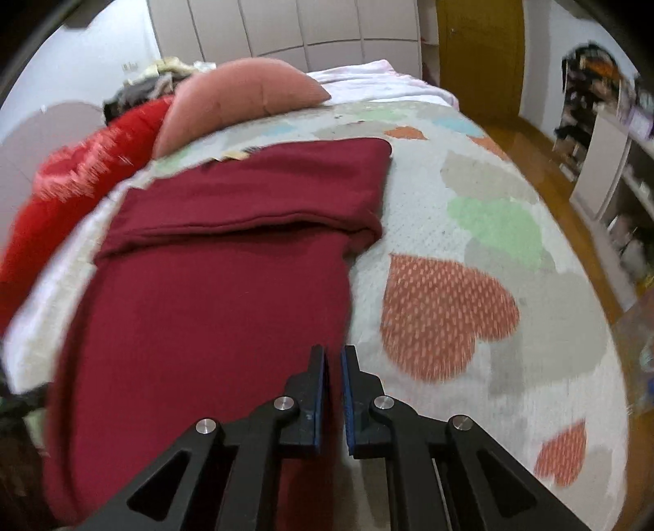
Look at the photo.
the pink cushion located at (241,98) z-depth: 398 mm
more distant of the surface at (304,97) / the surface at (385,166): the surface at (304,97)
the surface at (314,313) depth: 151 mm
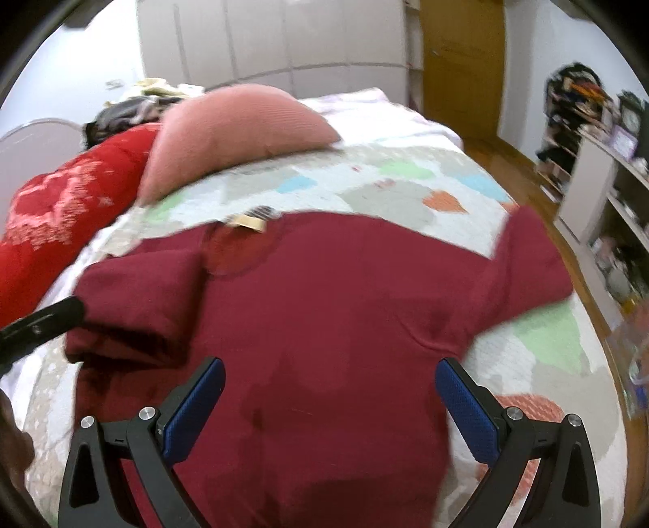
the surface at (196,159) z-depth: 370 mm
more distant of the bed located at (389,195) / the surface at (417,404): the bed located at (389,195)
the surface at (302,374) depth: 167 mm
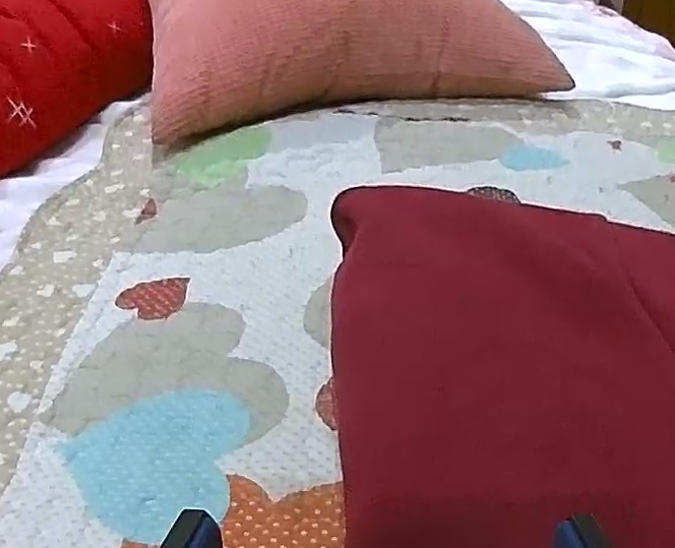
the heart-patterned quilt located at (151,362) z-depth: 312 mm
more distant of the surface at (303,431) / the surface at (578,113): the surface at (578,113)
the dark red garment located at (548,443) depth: 184 mm
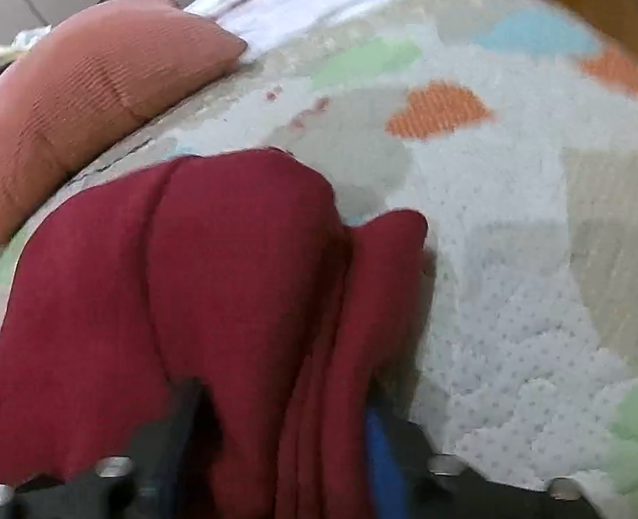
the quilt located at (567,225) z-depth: 142 mm
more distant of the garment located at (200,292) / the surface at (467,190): the surface at (467,190)
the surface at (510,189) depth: 164 mm
